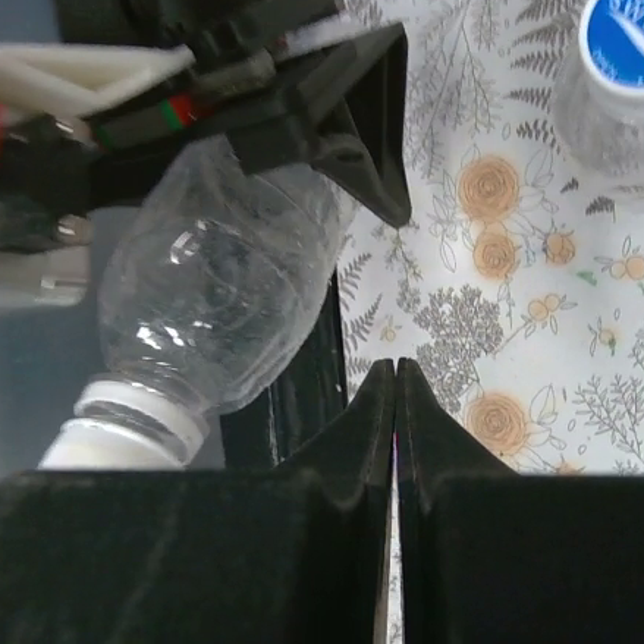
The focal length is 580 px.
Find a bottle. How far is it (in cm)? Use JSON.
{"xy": [217, 277], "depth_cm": 14.8}
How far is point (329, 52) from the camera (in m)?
0.16
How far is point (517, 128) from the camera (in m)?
0.34
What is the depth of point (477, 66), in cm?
35.0
